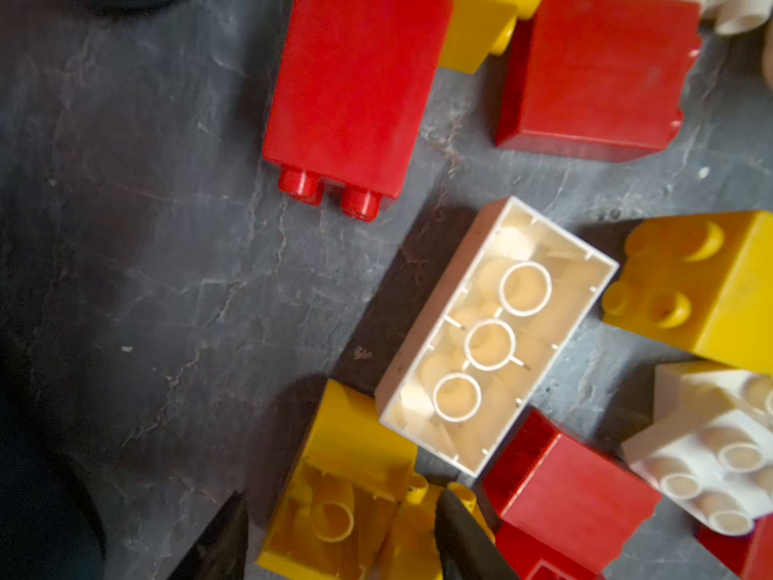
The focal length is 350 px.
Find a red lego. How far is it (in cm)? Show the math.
Pixel: (361, 50)
Endpoints: (277, 82), (423, 114)
Span in the image = √((423 - 277)² + (114 - 82)²) = 149 px
Physical span ≈ 3.2 cm
Depth = focal length · physical span / span in the image = 350 · 3.2 / 149 = 7.5 cm
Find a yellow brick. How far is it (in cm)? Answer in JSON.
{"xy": [729, 285], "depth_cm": 7.9}
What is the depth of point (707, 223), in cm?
8.2
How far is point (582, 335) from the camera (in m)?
0.114
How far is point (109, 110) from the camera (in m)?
0.107
